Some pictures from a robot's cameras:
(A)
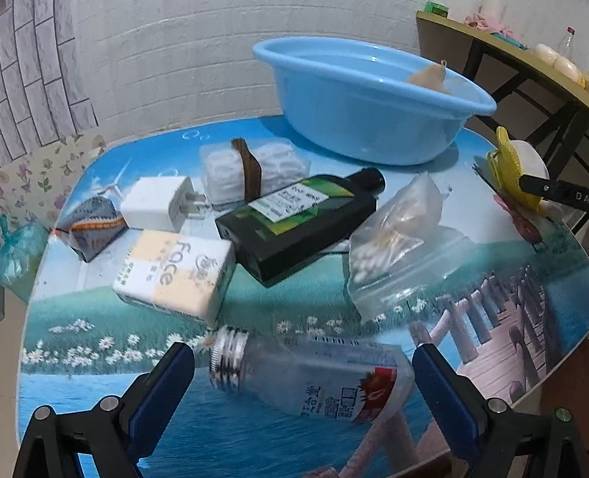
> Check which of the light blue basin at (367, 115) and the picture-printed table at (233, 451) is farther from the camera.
It would be the light blue basin.
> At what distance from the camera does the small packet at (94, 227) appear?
Maybe 6.1 in.
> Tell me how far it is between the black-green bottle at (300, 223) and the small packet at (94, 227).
Just about 5.6 in.
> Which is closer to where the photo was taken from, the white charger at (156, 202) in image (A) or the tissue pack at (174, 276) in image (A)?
I'd say the tissue pack.
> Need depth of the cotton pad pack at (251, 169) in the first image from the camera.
7.1 in or so.
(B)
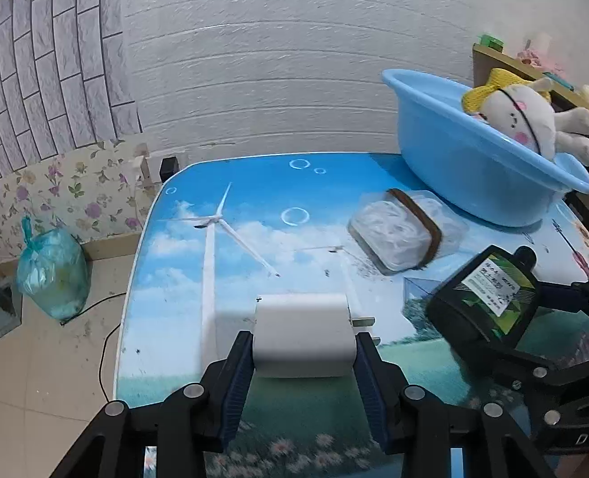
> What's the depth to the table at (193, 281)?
6.5 in from the camera.
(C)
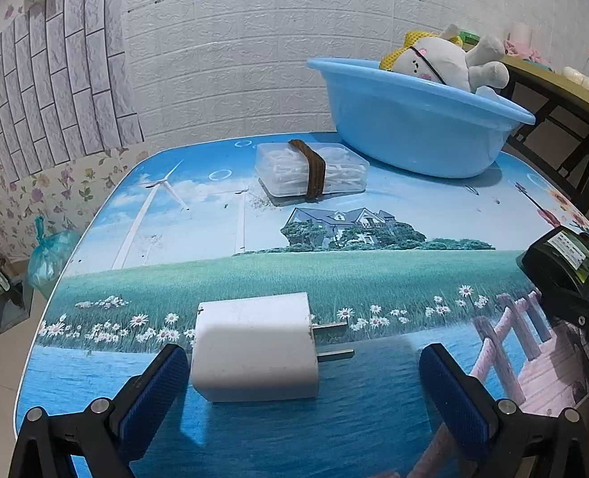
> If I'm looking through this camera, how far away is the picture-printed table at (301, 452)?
The depth is 3.1 in.
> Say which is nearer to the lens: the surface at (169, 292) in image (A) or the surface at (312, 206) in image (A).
It's the surface at (169, 292) in image (A).
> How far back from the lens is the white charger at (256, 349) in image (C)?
Around 3.5 in.
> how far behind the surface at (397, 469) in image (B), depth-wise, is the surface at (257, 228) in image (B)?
By about 4.5 in.
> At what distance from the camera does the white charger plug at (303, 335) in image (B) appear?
4.4 in, roughly.
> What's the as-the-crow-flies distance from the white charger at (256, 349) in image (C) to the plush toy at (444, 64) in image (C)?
Looks like 9.5 in.
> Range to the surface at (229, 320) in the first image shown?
That's 5.6 in.
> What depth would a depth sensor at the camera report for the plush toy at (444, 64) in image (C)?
6.6 in.
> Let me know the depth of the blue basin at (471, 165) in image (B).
It's roughly 7.1 in from the lens.
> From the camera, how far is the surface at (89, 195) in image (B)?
Approximately 26.7 in.
